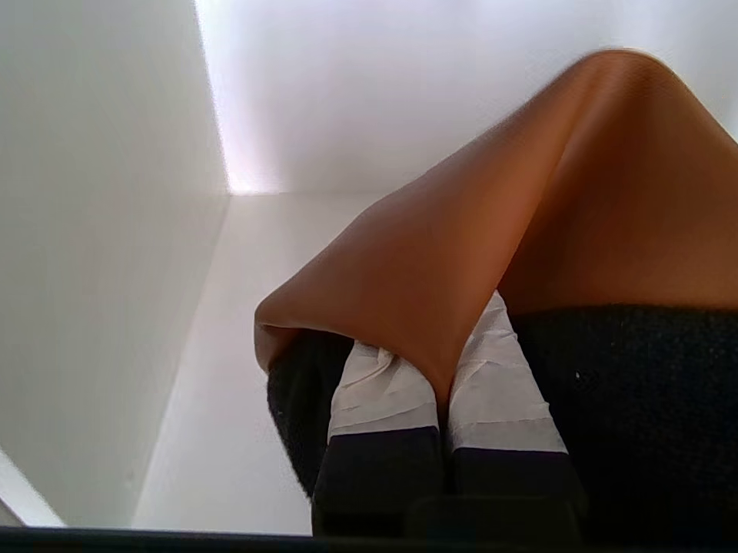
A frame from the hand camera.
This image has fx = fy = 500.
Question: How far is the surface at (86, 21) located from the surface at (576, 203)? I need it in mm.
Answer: 300

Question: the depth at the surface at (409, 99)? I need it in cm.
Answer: 62.1

